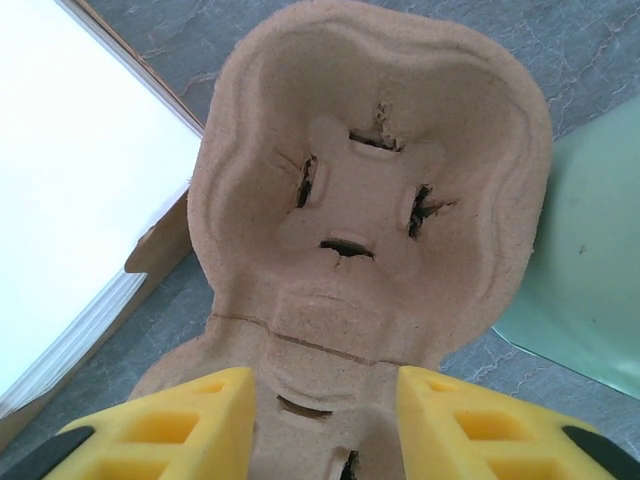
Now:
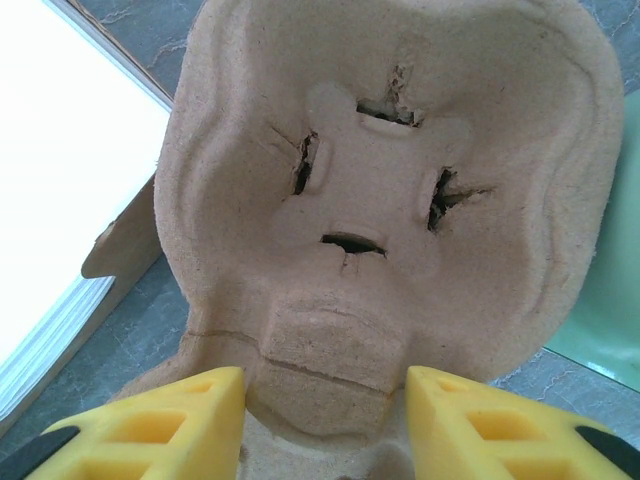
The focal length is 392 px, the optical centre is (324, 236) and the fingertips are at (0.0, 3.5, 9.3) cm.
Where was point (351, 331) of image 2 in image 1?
[341, 312]
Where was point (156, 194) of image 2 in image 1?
[189, 205]
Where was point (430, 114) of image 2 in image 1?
[410, 141]
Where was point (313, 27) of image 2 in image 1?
[312, 74]
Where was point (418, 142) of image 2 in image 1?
[400, 164]
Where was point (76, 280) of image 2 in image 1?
[117, 274]
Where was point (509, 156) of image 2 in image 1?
[469, 175]
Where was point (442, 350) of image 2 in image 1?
[415, 330]
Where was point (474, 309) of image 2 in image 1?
[442, 298]
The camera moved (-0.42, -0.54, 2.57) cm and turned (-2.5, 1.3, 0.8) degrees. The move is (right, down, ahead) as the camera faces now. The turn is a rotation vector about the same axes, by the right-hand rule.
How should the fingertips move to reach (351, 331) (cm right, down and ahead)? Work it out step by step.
Match in image 1: (341, 312)
Lens distortion: small
Without the rotation = (341, 312) rotated by (2.5, -1.3, -0.8) degrees = (333, 294)
Shift in y = 294 − 331 = -37 px
Pixels from centre = 294 − 236 = 58 px
Depth = (focal length × move down − pixels from centre × move ahead) / shift = (392 × (-0.54) − 58 × 2.57) / (-37) = (-211.68 − 149.06) / (-37) = -360.74 / (-37) = 9.7 cm
Right of the camera = (x − centre x) × depth / focal length = (351 − 324) × 9.7 / 392 = 0.7 cm
Down from the camera = (y − centre y) × depth / focal length = (331 − 236) × 9.7 / 392 = 2.4 cm
From the fingertips = (right, down, depth) − fingertips = (0.7, 2.4, 9.7) − (0.0, 3.5, 9.3) = (0.7, -1.1, 0.4) cm
Would the fingertips close on that exact spot? maybe
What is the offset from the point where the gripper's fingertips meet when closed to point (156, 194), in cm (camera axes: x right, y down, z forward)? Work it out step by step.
Match in image 1: (189, 205)
Lens distortion: small
Without the rotation = (189, 205) rotated by (2.5, -1.3, -0.8) degrees = (178, 189)
Shift in x = 178 − 156 = 22 px
Pixels from centre = 178 − 324 = -146 px
Depth = (focal length × move right − pixels from centre × move ahead) / shift = (392 × (-0.42) − (-146) × 2.57) / 22 = (-164.64 − (-375.22)) / 22 = 210.58 / 22 = 9.6 cm
Right of the camera = (x − centre x) × depth / focal length = (156 − 324) × 9.6 / 392 = -4.1 cm
Down from the camera = (y − centre y) × depth / focal length = (194 − 236) × 9.6 / 392 = -1.0 cm
From the fingertips = (right, down, depth) − fingertips = (-4.1, -1.0, 9.6) − (0.0, 3.5, 9.3) = (-4.1, -4.5, 0.3) cm
Would the fingertips close on that exact spot? no
